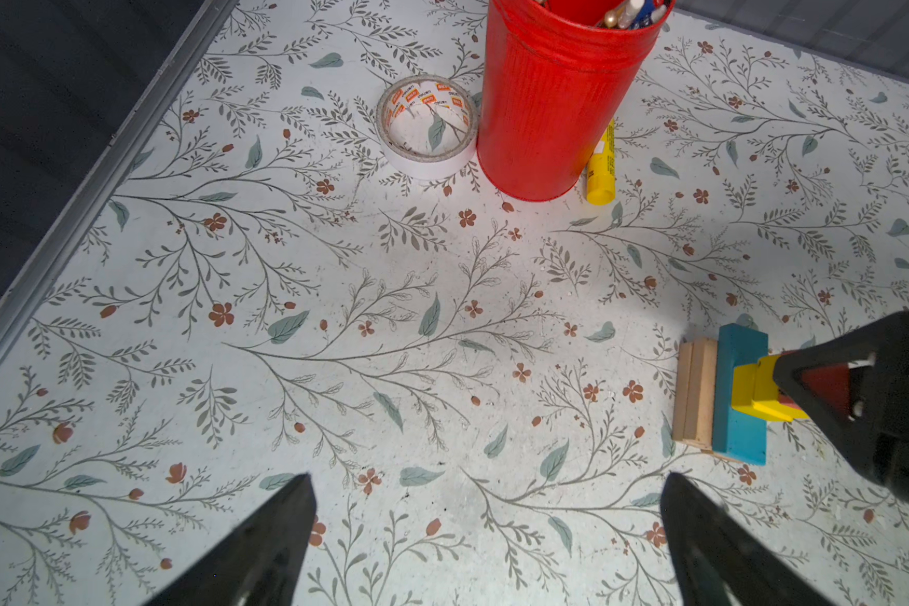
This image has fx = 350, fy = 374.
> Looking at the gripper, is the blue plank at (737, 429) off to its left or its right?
Right, no doubt.
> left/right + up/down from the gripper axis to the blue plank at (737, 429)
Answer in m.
The in-plane displacement from the gripper axis to the blue plank at (737, 429) amounts to 0.176 meters to the right and 0.099 meters down.
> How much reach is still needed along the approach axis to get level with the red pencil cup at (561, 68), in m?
About 0.179 meters along the axis.
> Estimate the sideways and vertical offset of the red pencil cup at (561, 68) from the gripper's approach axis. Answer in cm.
It's 4.7 centimeters to the right and 10.7 centimeters up.
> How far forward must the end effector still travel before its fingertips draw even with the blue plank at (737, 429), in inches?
Something like 4.5 inches.
